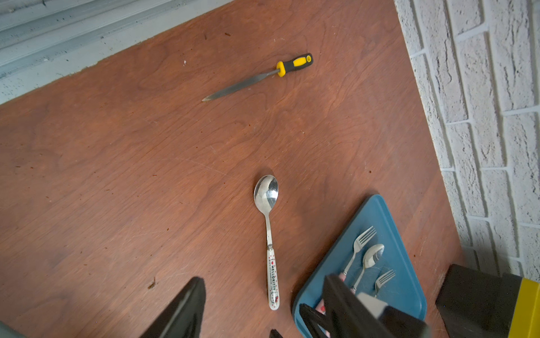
In the pointing direction, the distance still to close between the jaws and the spoon @ (265, 194) is 147 millimetres.
